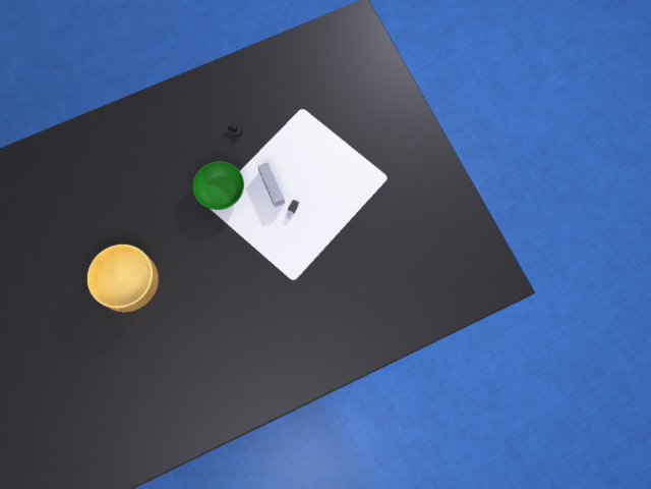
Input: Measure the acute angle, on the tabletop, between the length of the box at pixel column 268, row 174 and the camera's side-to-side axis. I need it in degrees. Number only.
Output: 66
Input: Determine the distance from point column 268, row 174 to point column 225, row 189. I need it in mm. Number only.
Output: 84
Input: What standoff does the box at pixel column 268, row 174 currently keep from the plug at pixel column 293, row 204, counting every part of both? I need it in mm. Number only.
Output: 10
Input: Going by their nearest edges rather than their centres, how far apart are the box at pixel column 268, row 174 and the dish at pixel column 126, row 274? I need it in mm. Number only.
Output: 234
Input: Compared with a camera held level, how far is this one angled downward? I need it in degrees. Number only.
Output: 74
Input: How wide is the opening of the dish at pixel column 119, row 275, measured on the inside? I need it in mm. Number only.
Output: 104
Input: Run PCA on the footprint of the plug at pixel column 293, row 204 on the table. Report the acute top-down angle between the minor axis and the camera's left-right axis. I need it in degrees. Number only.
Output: 25
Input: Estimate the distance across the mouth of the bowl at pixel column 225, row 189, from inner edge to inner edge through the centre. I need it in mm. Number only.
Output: 88
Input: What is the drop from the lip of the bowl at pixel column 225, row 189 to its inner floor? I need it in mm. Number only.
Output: 25
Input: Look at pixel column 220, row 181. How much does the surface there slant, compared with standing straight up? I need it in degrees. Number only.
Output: 89
